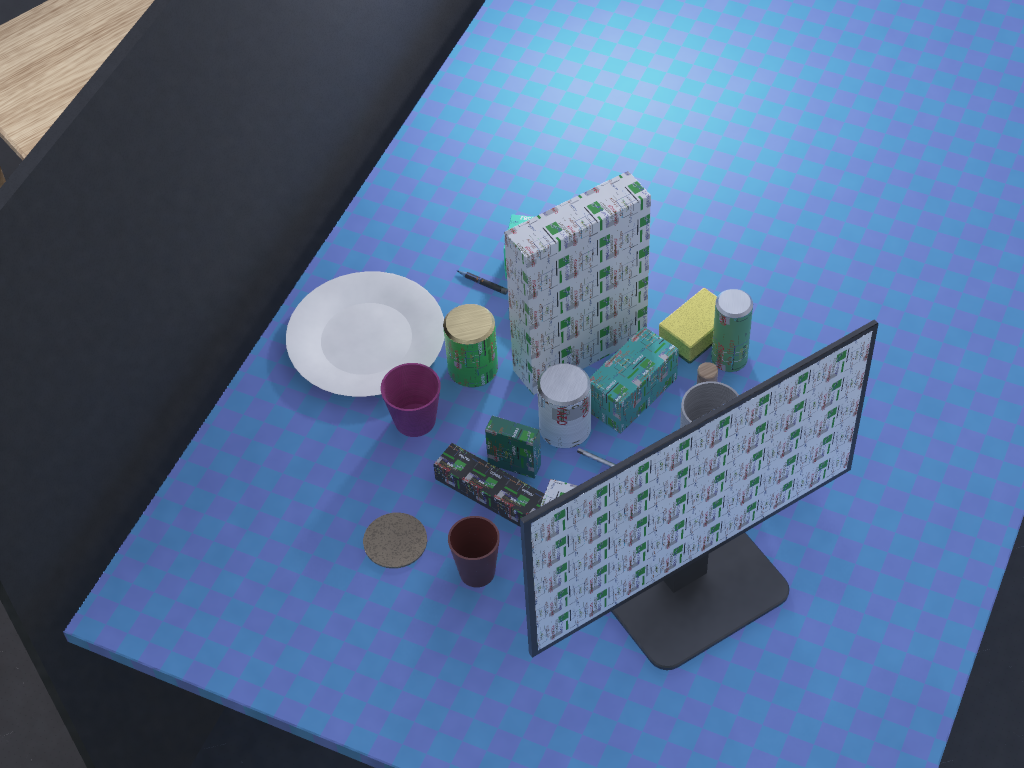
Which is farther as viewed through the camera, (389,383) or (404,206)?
(404,206)

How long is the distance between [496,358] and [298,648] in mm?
523

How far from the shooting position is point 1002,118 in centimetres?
297.6

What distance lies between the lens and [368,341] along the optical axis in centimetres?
274.6

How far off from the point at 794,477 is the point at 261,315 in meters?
0.935

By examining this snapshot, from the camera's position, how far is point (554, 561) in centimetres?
218.4

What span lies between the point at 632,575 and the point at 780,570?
26.2cm

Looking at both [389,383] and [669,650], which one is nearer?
[669,650]

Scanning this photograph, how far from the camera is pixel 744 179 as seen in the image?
2.918m

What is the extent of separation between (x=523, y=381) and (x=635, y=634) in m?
0.449

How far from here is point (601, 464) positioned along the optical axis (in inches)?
102.42

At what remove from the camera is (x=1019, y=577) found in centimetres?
336.4

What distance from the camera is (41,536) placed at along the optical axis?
8.078 feet

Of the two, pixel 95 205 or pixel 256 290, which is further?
pixel 256 290

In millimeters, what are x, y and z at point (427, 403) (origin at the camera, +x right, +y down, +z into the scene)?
(-122, 28, 2664)

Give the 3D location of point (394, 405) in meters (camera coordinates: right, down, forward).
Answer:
(-0.169, 0.031, 2.648)

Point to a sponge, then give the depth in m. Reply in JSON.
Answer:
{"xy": [691, 326], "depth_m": 2.692}

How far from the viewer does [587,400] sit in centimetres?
255.5
